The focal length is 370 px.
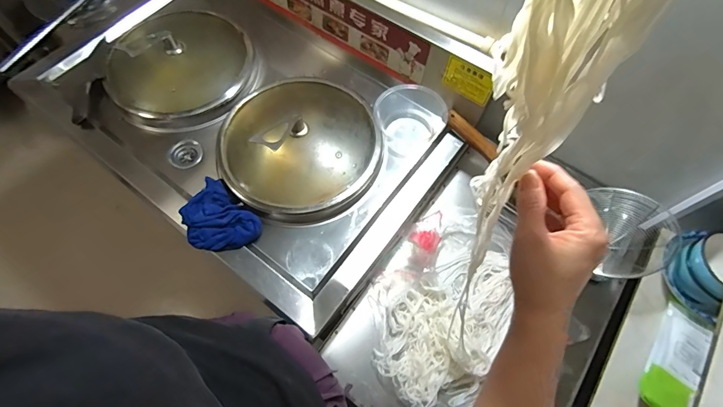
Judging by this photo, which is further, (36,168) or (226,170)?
(36,168)

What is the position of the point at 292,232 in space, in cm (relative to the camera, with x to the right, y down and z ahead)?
(-12.9, 5.5, 70.1)

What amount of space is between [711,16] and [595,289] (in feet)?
1.807

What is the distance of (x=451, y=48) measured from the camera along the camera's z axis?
681 millimetres

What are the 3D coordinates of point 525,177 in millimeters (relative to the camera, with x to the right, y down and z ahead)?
(136, -22, 310)

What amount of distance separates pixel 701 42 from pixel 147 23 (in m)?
1.179

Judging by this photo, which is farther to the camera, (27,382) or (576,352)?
(576,352)

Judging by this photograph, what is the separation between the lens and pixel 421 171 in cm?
74.3

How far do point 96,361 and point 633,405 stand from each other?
0.767 meters

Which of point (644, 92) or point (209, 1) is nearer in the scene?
point (644, 92)

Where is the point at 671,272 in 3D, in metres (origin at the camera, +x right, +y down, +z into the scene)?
(0.574, 0.128, 0.690)

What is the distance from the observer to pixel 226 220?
675 mm

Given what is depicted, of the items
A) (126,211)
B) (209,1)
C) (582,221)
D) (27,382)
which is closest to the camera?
(27,382)

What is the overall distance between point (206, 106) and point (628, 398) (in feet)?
3.122

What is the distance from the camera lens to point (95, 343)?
0.709ft

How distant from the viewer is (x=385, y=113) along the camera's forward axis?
78.9 centimetres

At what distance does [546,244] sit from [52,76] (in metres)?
1.061

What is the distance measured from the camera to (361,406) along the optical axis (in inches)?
24.95

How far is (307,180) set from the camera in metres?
0.708

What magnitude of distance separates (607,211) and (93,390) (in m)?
0.864

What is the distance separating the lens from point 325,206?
690mm

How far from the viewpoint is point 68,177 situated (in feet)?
4.900

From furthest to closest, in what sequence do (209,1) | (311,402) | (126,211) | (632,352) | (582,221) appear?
(126,211) > (209,1) > (632,352) > (311,402) > (582,221)
